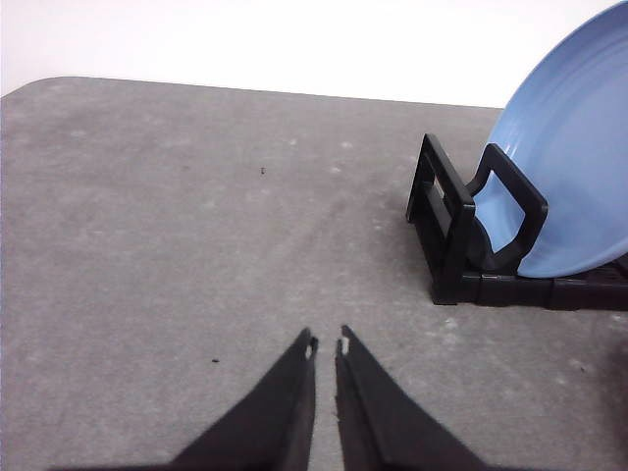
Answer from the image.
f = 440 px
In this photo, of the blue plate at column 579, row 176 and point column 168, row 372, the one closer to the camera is point column 168, row 372.
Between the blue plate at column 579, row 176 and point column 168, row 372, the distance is 30.2 centimeters.
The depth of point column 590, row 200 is 30.5 centimeters.
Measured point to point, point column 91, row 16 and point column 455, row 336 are 66.8 centimeters apart.
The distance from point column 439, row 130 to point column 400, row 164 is 14.6 centimeters.
